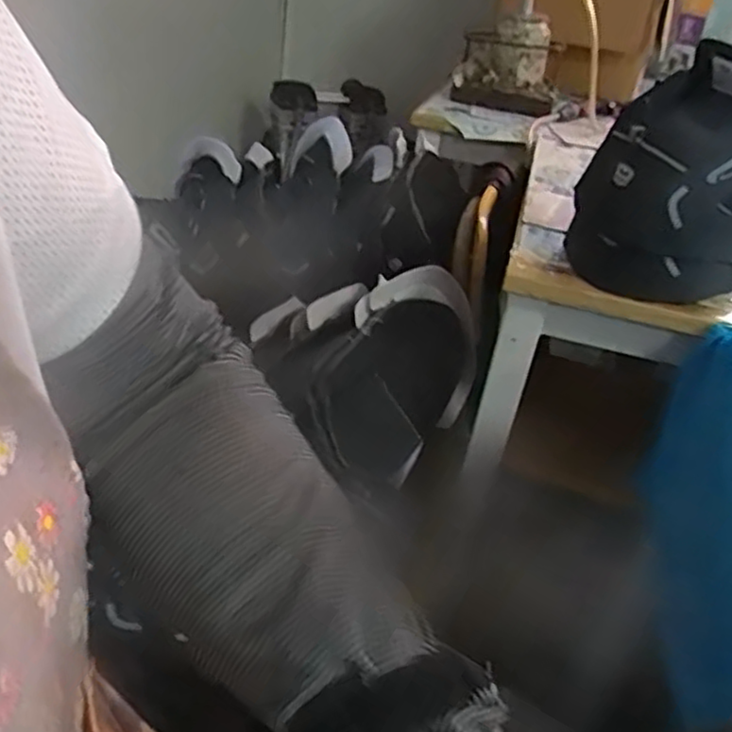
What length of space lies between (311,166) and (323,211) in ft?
0.244

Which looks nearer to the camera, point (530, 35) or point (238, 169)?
point (238, 169)

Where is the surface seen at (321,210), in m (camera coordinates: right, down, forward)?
(-0.056, -0.199, 0.914)

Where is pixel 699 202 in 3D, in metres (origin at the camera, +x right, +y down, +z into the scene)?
(0.288, -0.141, 0.608)

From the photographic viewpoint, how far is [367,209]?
923 mm

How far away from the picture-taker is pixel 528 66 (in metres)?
1.293

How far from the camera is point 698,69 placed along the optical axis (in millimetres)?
634

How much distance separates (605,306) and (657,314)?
0.048 metres

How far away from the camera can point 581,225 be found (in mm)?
676

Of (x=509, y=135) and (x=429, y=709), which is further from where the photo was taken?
(x=509, y=135)

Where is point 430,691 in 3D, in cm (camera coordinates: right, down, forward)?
(2.2, 11.3, 23.9)

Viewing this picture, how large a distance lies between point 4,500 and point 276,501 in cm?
9.9

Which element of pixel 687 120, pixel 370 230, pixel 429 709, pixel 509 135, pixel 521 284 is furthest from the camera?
pixel 509 135

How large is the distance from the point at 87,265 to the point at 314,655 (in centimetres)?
15.7

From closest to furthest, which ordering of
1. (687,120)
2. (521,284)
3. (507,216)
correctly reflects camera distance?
(687,120) → (521,284) → (507,216)

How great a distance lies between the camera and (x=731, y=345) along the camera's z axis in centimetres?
63.7

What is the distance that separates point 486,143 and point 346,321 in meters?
0.526

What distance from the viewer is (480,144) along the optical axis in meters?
1.187

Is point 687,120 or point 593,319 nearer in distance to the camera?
point 687,120

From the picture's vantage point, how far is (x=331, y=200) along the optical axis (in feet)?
2.985

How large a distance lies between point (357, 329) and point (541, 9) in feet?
2.862

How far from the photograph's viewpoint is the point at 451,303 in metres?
0.869

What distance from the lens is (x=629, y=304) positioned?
672mm
